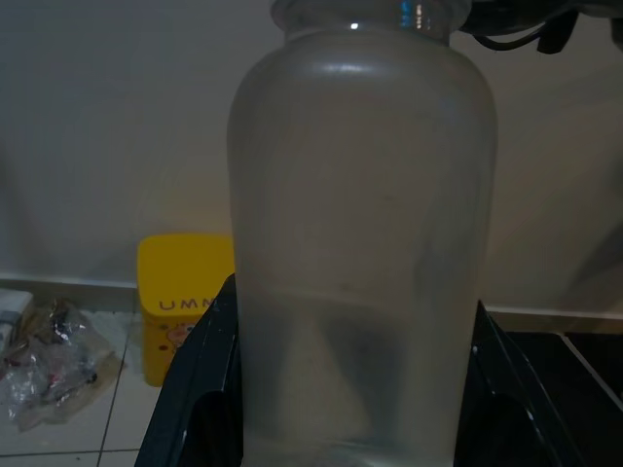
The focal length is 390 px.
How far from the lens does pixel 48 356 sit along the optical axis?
77.6 cm

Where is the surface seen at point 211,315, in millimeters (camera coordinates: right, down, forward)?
(-19, 15, 74)

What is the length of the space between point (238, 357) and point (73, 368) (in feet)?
2.939

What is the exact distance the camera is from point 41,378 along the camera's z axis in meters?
0.766

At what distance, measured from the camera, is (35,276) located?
88.8 centimetres

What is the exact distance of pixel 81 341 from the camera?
0.819 metres

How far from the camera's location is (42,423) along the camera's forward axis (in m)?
0.751

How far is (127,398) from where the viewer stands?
832 millimetres

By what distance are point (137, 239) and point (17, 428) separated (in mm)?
421

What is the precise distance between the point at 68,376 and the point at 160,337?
212 millimetres

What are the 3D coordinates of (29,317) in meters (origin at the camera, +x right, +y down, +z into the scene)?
(-0.635, 0.186, 0.861)

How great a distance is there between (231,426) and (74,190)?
0.867 m

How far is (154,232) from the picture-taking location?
2.833 ft

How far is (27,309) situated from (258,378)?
1.012m

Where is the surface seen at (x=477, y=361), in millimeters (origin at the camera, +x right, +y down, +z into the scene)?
(28, 22, 66)

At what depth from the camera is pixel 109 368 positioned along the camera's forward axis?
0.868 meters

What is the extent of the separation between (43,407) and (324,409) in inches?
36.58

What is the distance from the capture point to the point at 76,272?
35.51 inches
